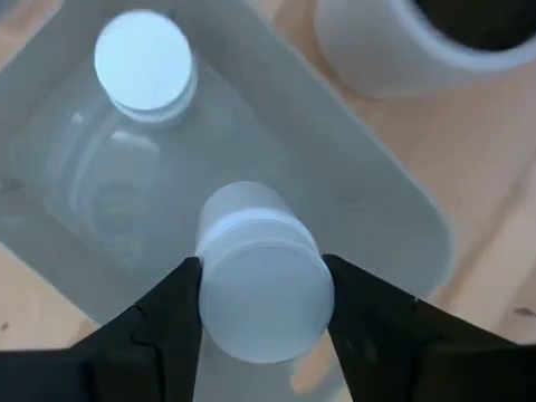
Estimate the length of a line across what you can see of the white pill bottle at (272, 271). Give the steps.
Real size ≈ 3.2 cm
Endpoints: (202, 275), (327, 268)
Size in pixels = √((327 − 202)² + (275 − 268)²) = 125 px
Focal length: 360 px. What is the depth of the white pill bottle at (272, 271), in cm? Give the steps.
Depth = focal length × real size ÷ size in pixels = 360 × 3.2 ÷ 125 = 9.2 cm
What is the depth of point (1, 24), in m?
0.191
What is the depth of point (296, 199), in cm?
21.6
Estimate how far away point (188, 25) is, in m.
0.183
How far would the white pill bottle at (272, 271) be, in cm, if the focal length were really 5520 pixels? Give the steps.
Depth = focal length × real size ÷ size in pixels = 5520 × 3.2 ÷ 125 = 141.3 cm
